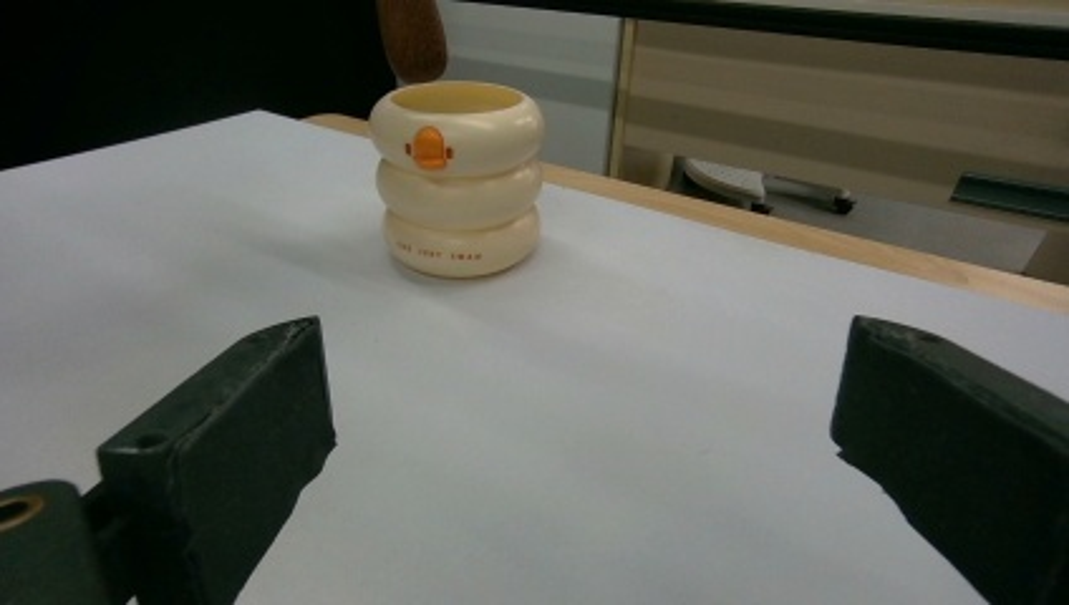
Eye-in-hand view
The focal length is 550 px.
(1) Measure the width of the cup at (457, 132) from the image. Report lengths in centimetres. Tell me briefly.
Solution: Probably around 9.7 centimetres.
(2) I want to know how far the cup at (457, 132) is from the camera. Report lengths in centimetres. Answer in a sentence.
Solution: I'd say 28.5 centimetres.
